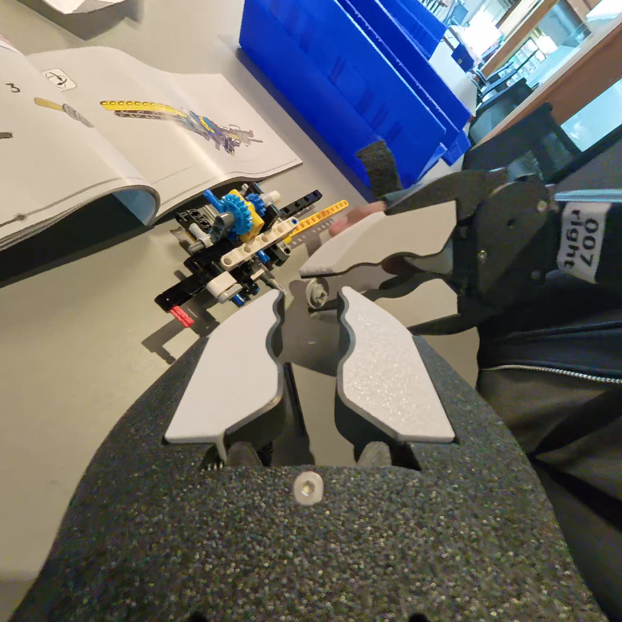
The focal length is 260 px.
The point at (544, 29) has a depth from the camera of 3901 millimetres.
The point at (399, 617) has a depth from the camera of 36 millimetres.
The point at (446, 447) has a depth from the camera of 60 millimetres.
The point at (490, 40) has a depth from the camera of 3934 millimetres.
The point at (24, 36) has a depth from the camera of 184 millimetres.
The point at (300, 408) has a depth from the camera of 171 millimetres.
